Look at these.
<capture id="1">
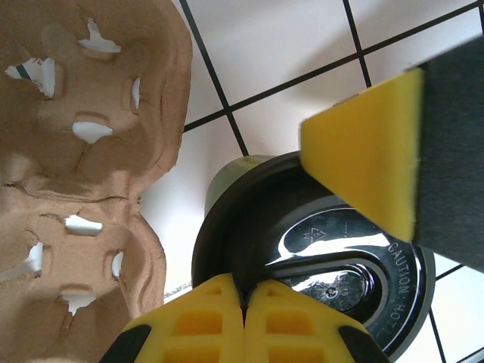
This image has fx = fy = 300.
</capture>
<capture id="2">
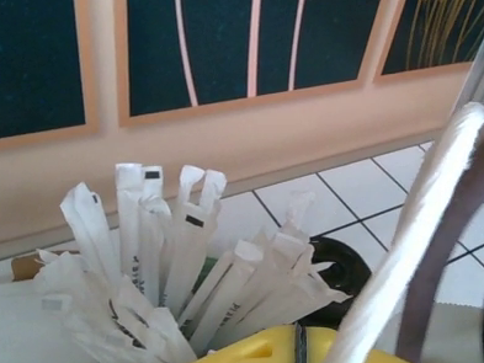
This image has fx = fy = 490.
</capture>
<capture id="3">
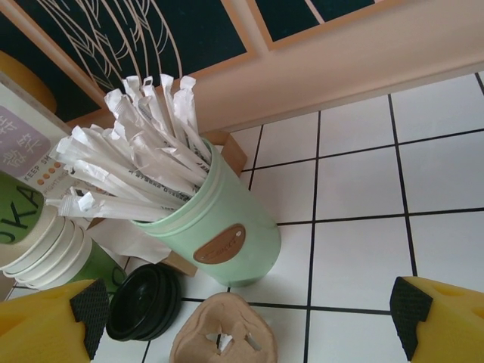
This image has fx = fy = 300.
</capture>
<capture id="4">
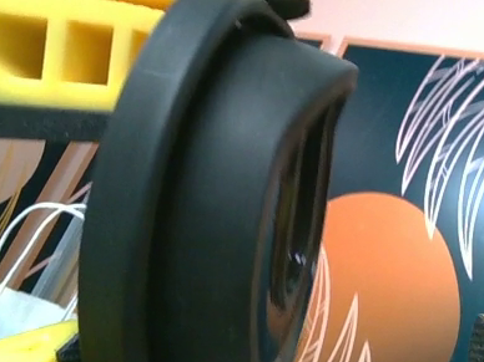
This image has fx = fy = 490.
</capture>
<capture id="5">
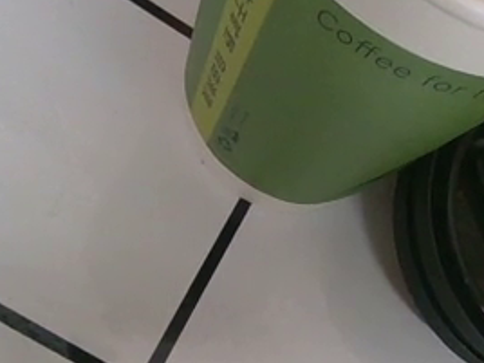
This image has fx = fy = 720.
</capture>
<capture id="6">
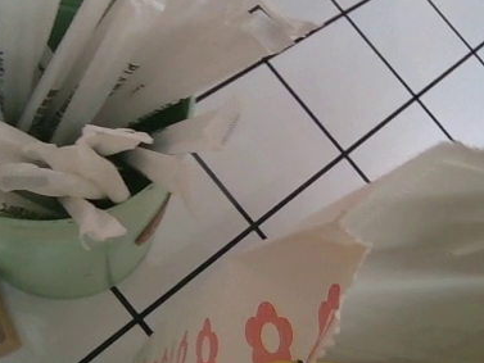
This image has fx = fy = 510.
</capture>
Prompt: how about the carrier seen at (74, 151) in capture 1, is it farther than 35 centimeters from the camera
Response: No.

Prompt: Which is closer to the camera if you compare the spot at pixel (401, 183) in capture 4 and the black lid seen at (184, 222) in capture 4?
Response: The black lid seen at (184, 222) in capture 4.

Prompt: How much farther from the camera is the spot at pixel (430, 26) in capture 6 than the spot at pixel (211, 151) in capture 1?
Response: 28.5 centimeters.

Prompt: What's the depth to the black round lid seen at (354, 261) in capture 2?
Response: About 38.6 centimeters.

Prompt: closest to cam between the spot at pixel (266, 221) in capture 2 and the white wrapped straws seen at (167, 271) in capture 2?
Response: The white wrapped straws seen at (167, 271) in capture 2.

